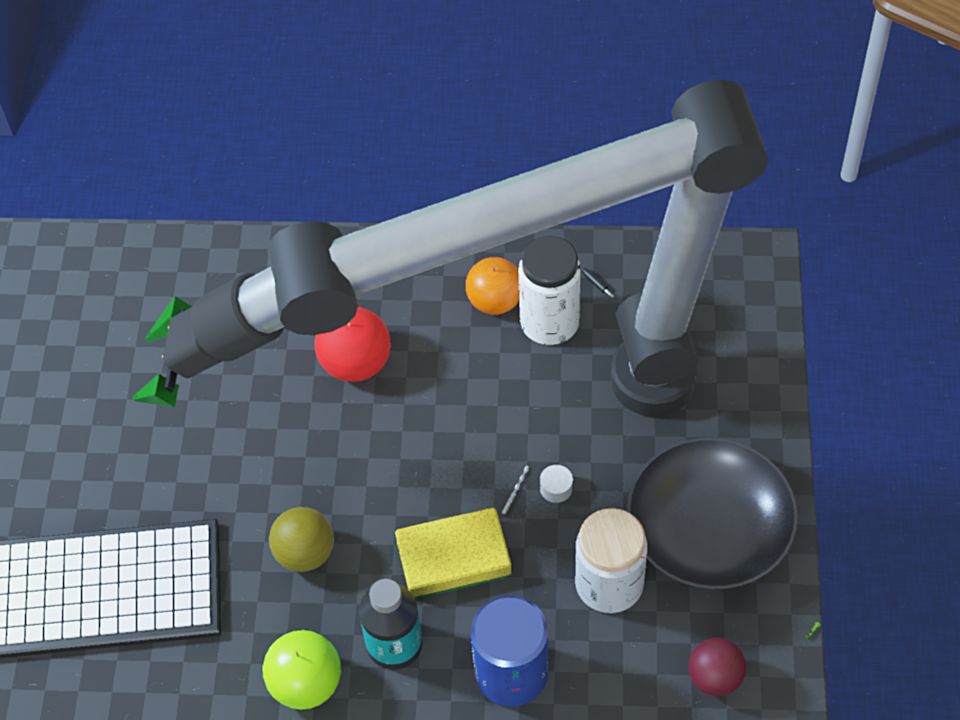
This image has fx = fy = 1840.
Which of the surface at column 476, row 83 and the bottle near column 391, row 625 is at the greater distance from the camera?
the surface at column 476, row 83
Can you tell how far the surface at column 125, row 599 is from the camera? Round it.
roughly 1.9 m
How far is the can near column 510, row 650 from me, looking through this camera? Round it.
roughly 1.7 m
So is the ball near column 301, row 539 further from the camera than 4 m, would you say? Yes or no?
no
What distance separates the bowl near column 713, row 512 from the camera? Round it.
roughly 1.9 m
